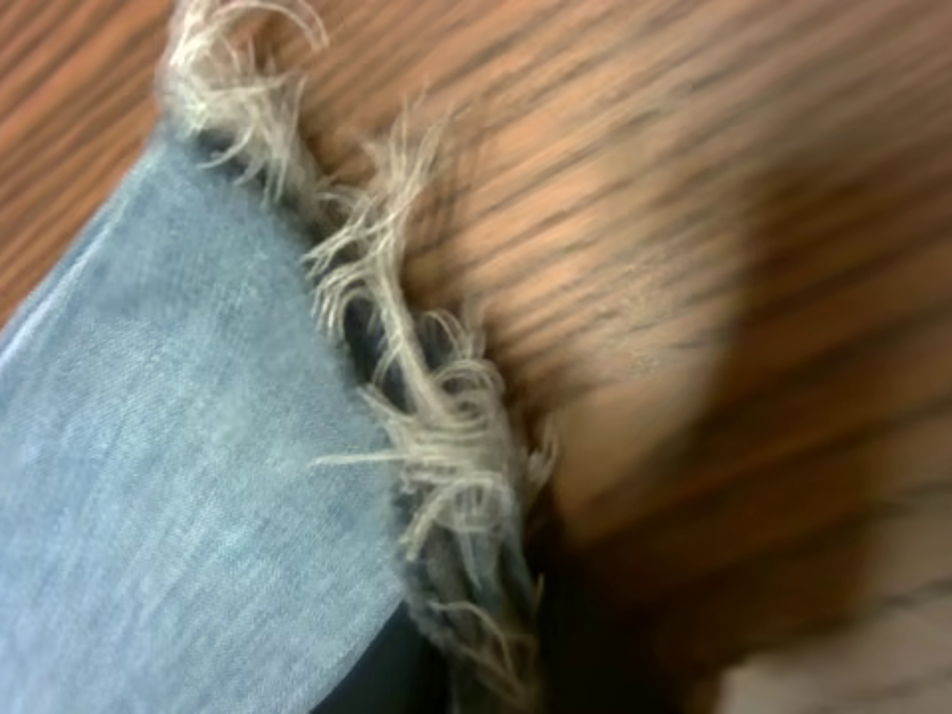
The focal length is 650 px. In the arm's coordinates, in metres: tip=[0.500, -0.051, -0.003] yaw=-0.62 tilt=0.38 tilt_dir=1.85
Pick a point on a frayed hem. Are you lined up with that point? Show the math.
Frayed hem: pixel (433, 429)
Where the gripper would land: (494, 590)
Gap right in the image ~ -0.010 m
Gap up in the image ~ 0.022 m
Image right, in the arm's axes = (cos(yaw), sin(yaw)) = (cos(-0.62), sin(-0.62)) = (0.814, -0.581)
Image up, in the arm's axes = (-sin(yaw), cos(yaw)) = (0.581, 0.814)
Move = gap right * image right + gap up * image up = -0.010 * (0.814, -0.581) + 0.022 * (0.581, 0.814) = (0.005, 0.024) m
New position = tip + move = (0.500, -0.051) + (0.005, 0.024) = (0.505, -0.027) m
Distance to move = sqrt(0.005**2 + 0.024**2) = 0.025 m
Lined up (within 0.02 m)? 0.025 >= 0.02, so no
